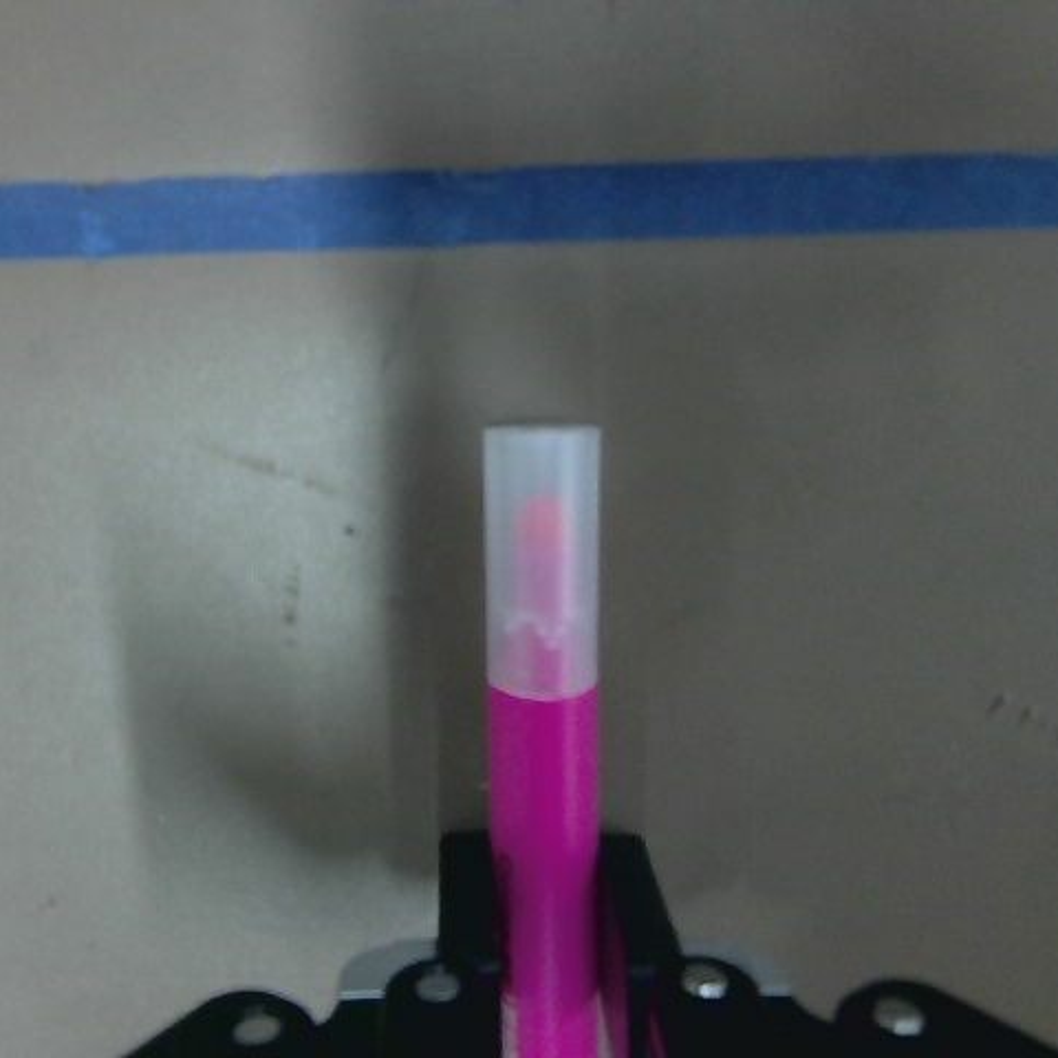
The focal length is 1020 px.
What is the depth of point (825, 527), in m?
0.146
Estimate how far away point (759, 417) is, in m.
0.143
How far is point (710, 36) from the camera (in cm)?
13.5
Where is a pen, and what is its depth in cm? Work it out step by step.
Position in the image: (541, 468)
Edge pixels: (490, 741), (596, 741)
Apparent size = 596 - 490 = 106 px
Actual size ~ 1.4 cm
Depth = focal length * actual size / apparent size = 1020 * 1.4 / 106 = 13.5 cm
